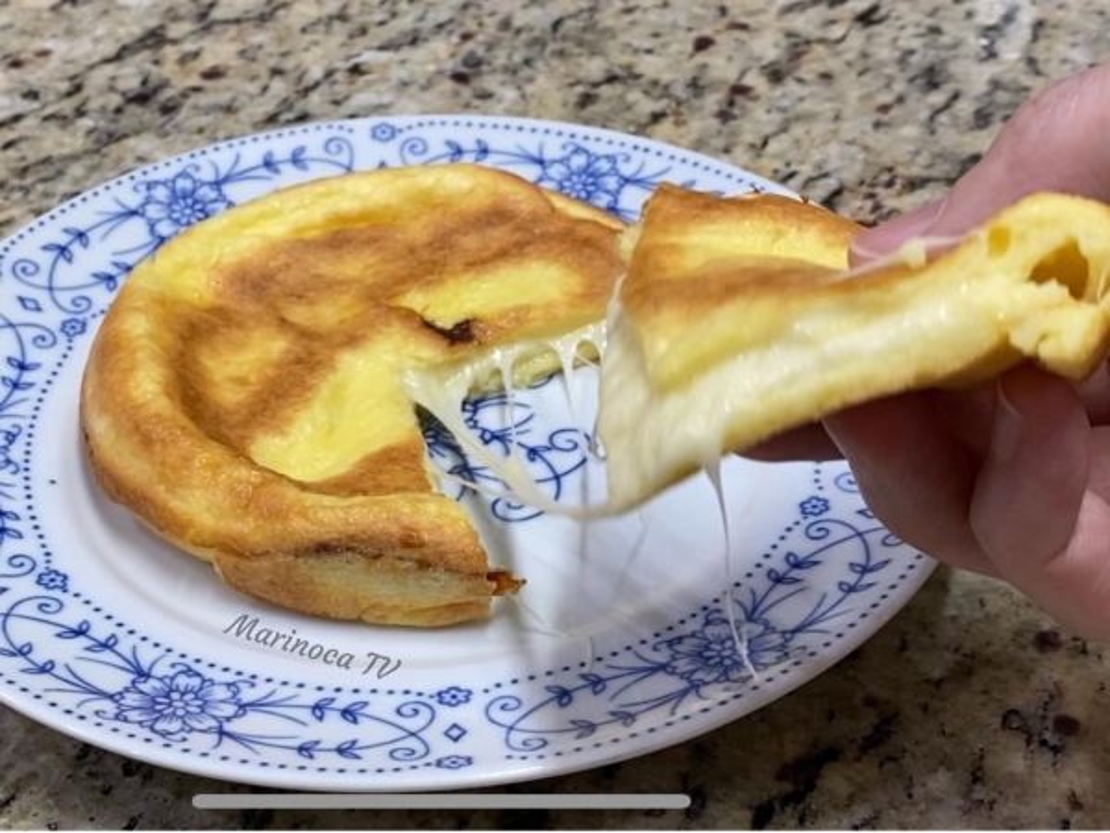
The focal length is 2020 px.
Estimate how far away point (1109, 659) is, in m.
0.429
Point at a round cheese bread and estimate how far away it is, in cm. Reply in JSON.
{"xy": [322, 372], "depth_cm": 48.4}
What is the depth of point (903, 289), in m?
0.328
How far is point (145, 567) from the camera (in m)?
0.438
